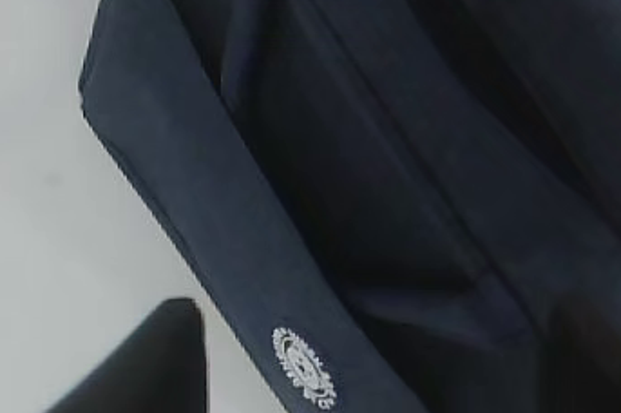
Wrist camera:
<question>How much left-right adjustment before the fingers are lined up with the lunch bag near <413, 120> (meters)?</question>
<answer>right by 0.011 meters</answer>
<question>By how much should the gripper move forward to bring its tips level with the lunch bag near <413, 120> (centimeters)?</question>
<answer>~10.4 centimeters</answer>
